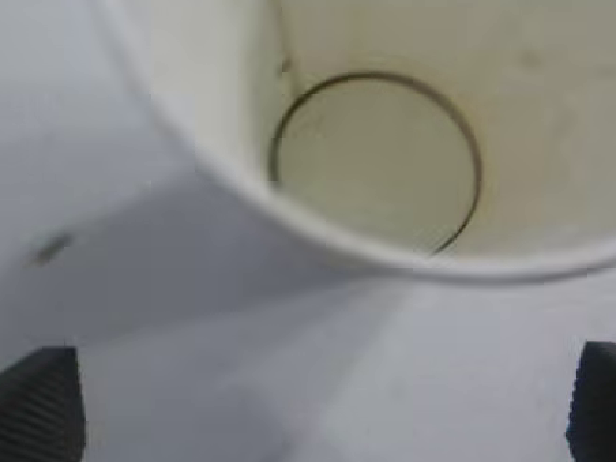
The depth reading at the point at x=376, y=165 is 23.2 cm.
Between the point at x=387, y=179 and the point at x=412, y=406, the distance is 7.3 cm.
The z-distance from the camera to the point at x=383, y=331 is 21.8 cm.
